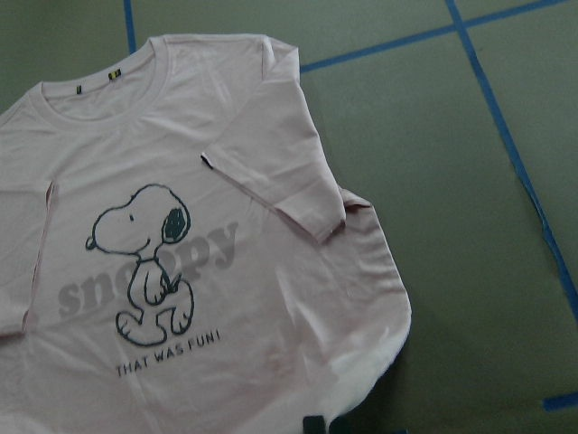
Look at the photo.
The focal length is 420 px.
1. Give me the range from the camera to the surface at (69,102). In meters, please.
0.533 meters.
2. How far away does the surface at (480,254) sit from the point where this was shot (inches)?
16.1 inches.
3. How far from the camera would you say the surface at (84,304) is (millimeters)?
447 millimeters.
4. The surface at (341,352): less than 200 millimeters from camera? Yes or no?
No.
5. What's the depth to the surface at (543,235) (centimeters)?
40.6 centimeters.
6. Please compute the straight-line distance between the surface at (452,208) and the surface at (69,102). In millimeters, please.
481 millimeters.
